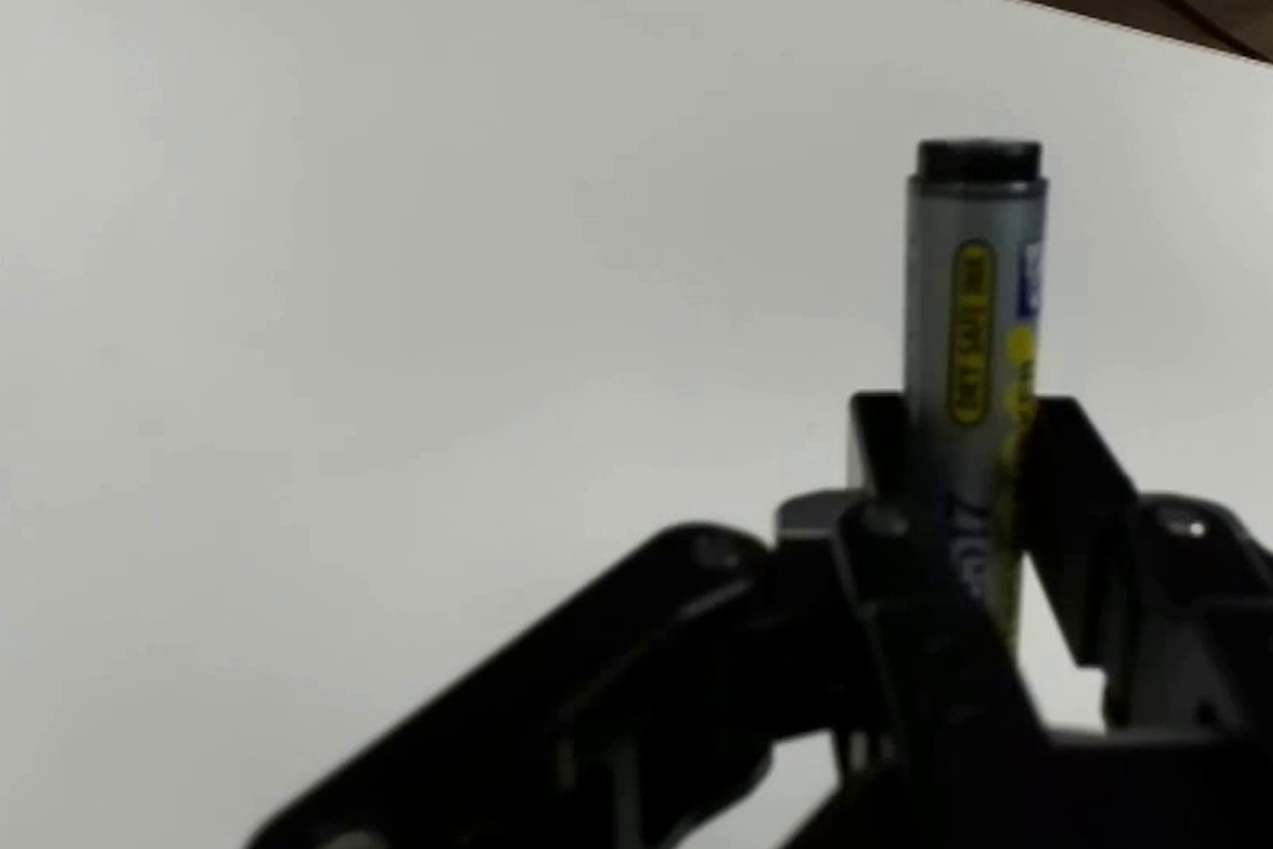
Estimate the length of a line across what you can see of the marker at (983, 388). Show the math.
Physical size ≈ 1.8 cm
Edge pixels: (904, 385), (1034, 391)
Size in the image = √((1034 - 904)² + (391 - 385)²) = 130 px
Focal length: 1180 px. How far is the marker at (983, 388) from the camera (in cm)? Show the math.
Distance from the camera = focal length × physical size / size in the image = 1180 × 1.8 / 130 = 16.3 cm
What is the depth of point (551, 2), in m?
0.417
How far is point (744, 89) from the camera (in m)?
0.411
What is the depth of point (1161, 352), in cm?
38.9
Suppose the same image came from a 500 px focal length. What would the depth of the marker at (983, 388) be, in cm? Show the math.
Distance from the camera = focal length × physical size / size in the image = 500 × 1.8 / 130 = 6.9 cm
